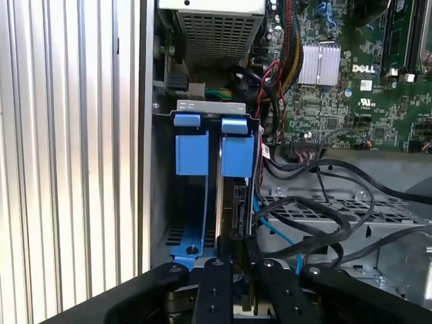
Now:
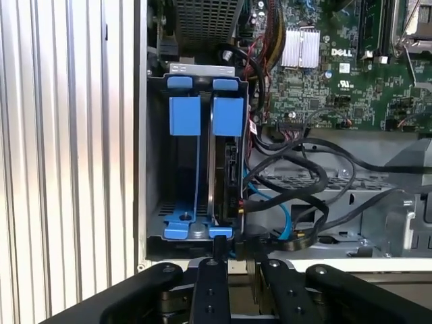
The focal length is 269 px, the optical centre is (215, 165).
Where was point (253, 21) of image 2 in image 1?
[269, 36]
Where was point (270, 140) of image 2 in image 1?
[284, 160]
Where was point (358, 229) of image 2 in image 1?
[374, 263]
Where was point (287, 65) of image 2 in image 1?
[304, 82]
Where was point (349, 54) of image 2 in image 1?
[371, 70]
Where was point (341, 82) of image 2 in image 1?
[362, 100]
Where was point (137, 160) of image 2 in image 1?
[141, 202]
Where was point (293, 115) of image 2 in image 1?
[309, 135]
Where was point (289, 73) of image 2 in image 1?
[306, 90]
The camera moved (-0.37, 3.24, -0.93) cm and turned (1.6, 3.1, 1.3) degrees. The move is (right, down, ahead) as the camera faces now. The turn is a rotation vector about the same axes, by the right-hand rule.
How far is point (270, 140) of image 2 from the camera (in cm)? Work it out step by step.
Match in image 1: (284, 160)
Lens distortion: small
Without the rotation = (284, 160) rotated by (-1.6, -3.1, -1.3) degrees = (269, 166)
Parallax in y = 166 − 140 = 26 px
Pixels from centre = 166 − 165 = 1 px
Depth = (focal length × move down − pixels from centre × move ahead) ÷ parallax = (269 × 3.24 − 1 × (-0.93)) ÷ 26 = (871.56 − (-0.93)) ÷ 26 = 872.49 ÷ 26 = 33.6 cm
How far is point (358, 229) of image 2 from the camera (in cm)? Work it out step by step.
Match in image 1: (374, 263)
Lens distortion: small
Without the rotation = (374, 263) rotated by (-1.6, -3.1, -1.3) degrees = (359, 265)
Parallax in y = 265 − 229 = 36 px
Pixels from centre = 265 − 165 = 100 px
Depth = (focal length × move down − pixels from centre × move ahead) ÷ parallax = (269 × 3.24 − 100 × (-0.93)) ÷ 36 = (871.56 − (-93)) ÷ 36 = 964.56 ÷ 36 = 26.8 cm
